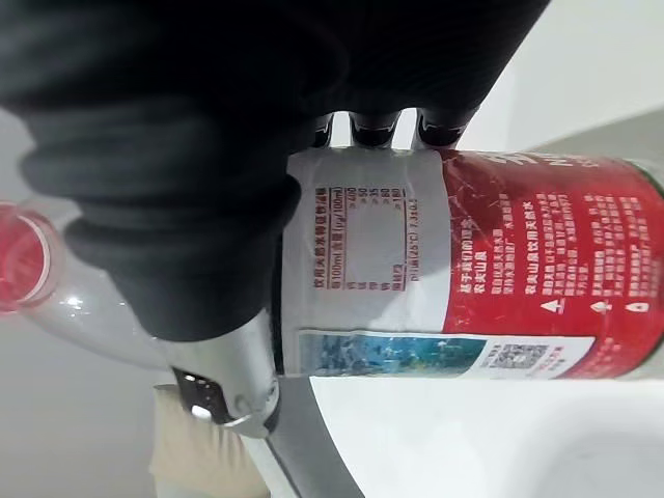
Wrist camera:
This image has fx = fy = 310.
nearer of point (x=101, y=103) and point (x=466, y=85) - point (x=101, y=103)
distance camera to point (x=326, y=191) - 80 mm
estimated 3D distance, point (x=284, y=251) to point (x=466, y=85) - 51 mm
point (x=480, y=375) range from camera - 81 mm
